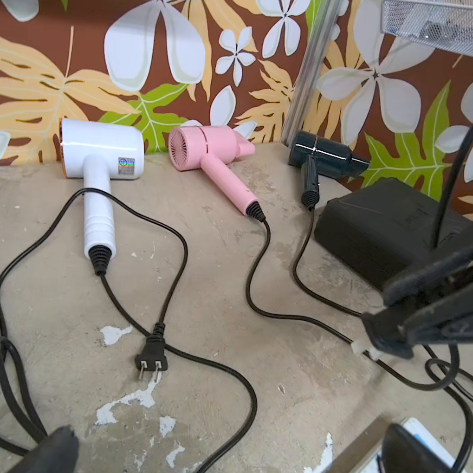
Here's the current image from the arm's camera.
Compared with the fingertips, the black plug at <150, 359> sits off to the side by 3 inches to the left.
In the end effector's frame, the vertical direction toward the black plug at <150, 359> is down.
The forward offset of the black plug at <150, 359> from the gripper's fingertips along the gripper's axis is 6 inches.
